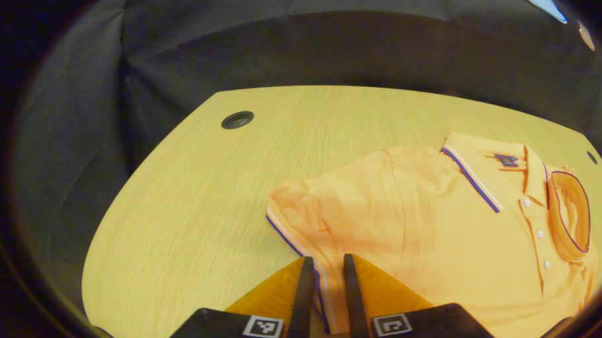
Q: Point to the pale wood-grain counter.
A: (182, 220)
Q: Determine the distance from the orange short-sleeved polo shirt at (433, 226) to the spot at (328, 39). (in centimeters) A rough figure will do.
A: It comes to 40 cm.
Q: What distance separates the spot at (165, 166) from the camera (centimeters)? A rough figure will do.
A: It's 27 cm away.
